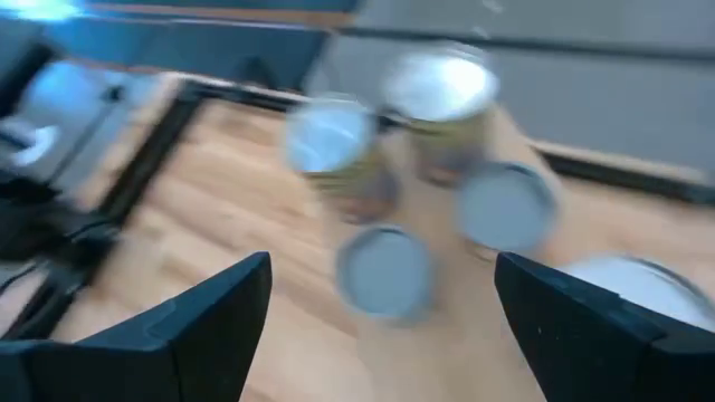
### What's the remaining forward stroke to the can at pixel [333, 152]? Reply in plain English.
Looking down the gripper's axis, the fingertips are behind the can at pixel [333, 152] by 15.3 cm.

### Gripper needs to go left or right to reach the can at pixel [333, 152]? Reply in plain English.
Relative to the end effector, the can at pixel [333, 152] falls on the left.

